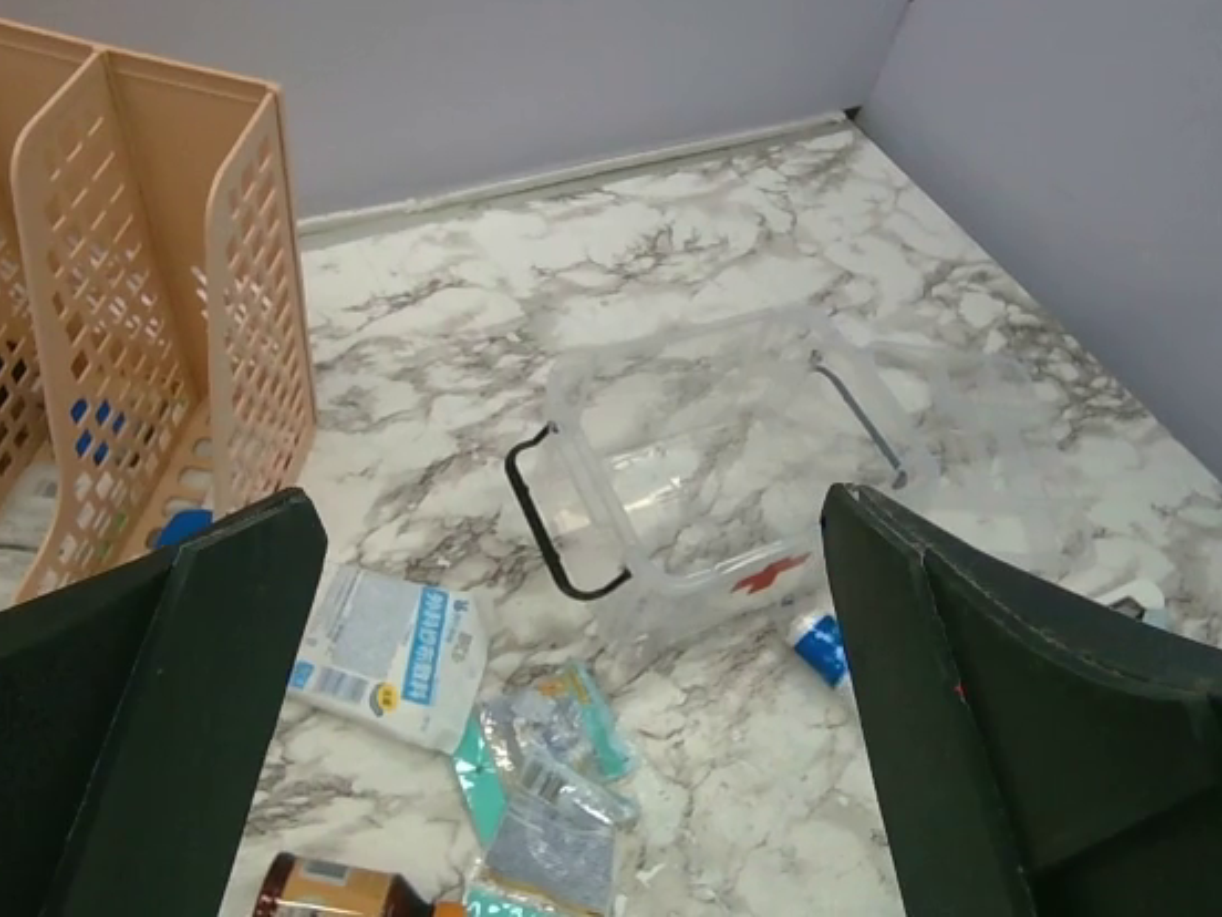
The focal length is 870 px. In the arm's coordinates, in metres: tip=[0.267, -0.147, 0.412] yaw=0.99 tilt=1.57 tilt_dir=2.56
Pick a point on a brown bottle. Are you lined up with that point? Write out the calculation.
Brown bottle: at (302, 884)
Spot straight below the gripper: (456, 913)
Offset right in the image ≈ -0.075 m
Offset up in the image ≈ 0.003 m
Image right, in the arm's axes = (cos(yaw), sin(yaw)) = (cos(0.99), sin(0.99)) = (0.549, 0.836)
Image up, in the arm's axes = (-sin(yaw), cos(yaw)) = (-0.836, 0.549)
Move = offset right × image right + offset up × image up = -0.075 × (0.549, 0.836) + 0.003 × (-0.836, 0.549) = (-0.044, -0.061) m
Goal = tip + move = (0.267, -0.147) + (-0.044, -0.061) = (0.223, -0.208) m
Distance to move = √((-0.044)² + (-0.061)²) = 0.075 m
Lined up (within 0.02 m)? 0.075 ≥ 0.02, so no
